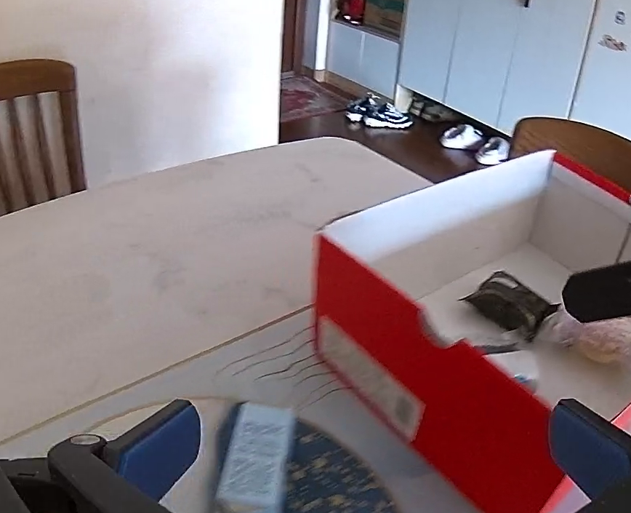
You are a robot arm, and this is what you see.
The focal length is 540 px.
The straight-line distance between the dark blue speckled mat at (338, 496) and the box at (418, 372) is 9 centimetres.
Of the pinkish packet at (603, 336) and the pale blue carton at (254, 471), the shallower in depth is the pale blue carton.
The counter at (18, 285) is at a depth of 46 centimetres.
